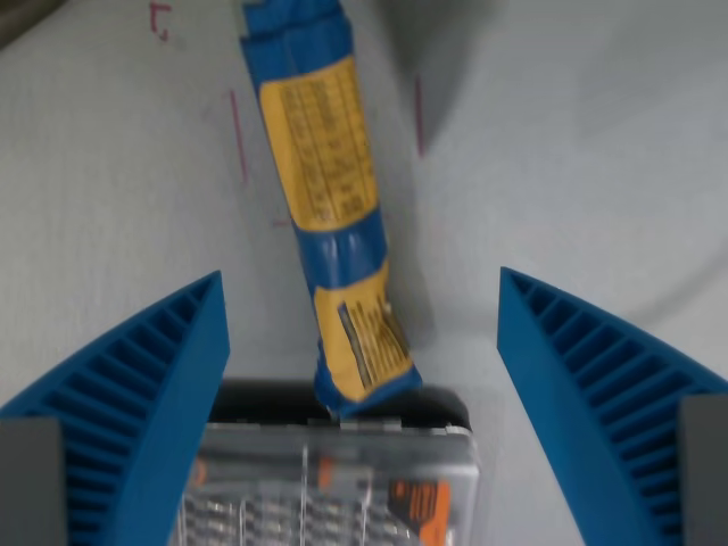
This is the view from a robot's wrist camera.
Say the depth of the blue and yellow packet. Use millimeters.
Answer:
203
